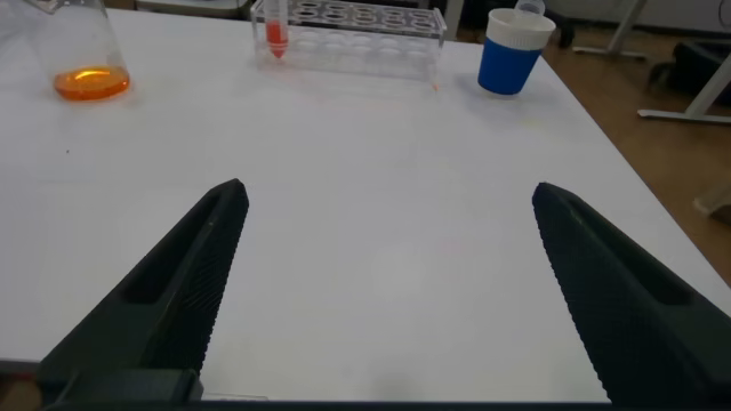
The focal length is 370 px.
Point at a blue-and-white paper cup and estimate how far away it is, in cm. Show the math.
Position in the image: (519, 35)
Opposite edges: (484, 46), (537, 58)
Size in the image = sqrt((537 - 484)^2 + (58 - 46)^2) = 54 px
Actual size: about 6.5 cm
Distance from the camera = focal length * actual size / size in the image = 370 * 6.5 / 54 = 44.5 cm
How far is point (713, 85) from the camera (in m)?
1.876
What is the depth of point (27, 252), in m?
0.263
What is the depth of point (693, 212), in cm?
148.6
